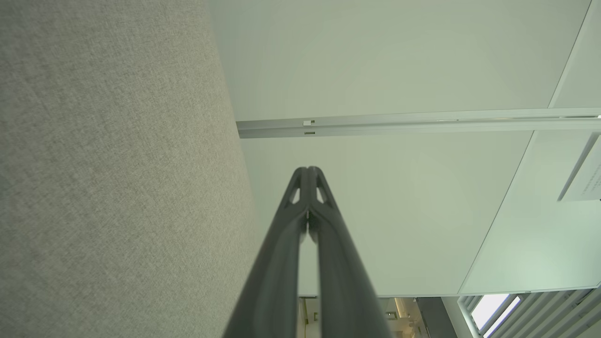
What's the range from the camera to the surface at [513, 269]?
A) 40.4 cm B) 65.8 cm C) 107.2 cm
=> C) 107.2 cm
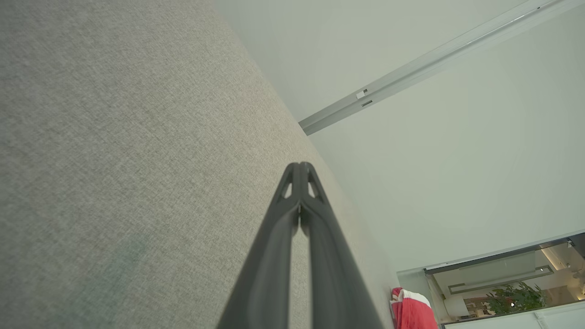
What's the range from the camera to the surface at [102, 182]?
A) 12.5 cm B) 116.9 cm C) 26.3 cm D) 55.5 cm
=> A) 12.5 cm
